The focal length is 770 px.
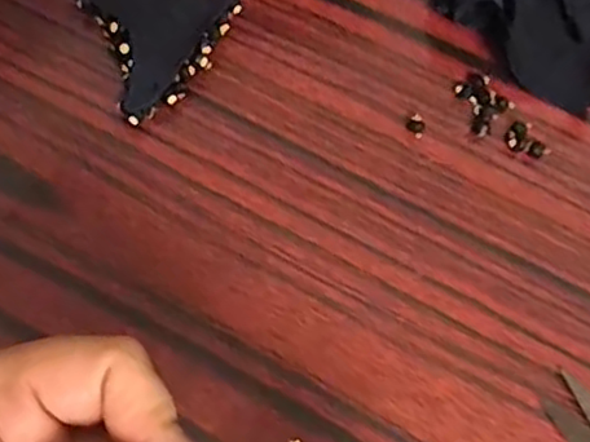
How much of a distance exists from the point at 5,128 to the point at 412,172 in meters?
0.18

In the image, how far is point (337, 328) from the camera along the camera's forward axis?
0.32 m

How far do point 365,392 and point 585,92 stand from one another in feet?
0.56

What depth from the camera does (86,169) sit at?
12.69 inches

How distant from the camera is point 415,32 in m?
0.38

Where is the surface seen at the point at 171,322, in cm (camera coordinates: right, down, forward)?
(-5.1, 4.1, 30.9)

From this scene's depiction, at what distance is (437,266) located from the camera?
0.33m

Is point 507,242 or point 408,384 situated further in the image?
point 507,242

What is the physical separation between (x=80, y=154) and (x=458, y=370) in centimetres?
18.0

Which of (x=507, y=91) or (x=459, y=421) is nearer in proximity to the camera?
(x=459, y=421)

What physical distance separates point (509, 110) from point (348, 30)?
82mm

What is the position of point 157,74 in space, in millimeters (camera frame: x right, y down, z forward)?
(-61, -65, 336)

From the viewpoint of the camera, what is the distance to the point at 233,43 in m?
0.35

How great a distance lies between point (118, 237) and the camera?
317mm

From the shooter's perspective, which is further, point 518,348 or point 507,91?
point 507,91

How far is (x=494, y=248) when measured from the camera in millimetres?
341

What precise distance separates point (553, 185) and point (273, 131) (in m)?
0.12

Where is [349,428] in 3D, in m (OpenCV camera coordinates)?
(0.020, 0.080, 0.302)

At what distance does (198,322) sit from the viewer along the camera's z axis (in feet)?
1.02

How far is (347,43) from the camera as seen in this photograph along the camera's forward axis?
37.0 cm

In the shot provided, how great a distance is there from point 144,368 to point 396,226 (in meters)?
0.18
